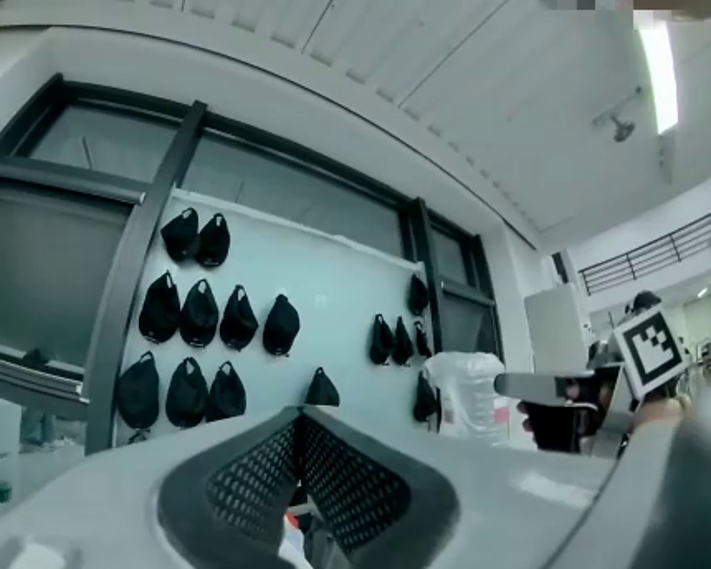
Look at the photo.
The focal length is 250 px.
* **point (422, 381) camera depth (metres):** 1.5
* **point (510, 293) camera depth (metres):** 2.2
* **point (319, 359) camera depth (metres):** 1.2
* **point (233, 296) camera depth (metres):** 0.9
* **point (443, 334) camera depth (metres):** 1.6
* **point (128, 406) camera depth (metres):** 0.5
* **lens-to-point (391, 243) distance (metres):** 1.9
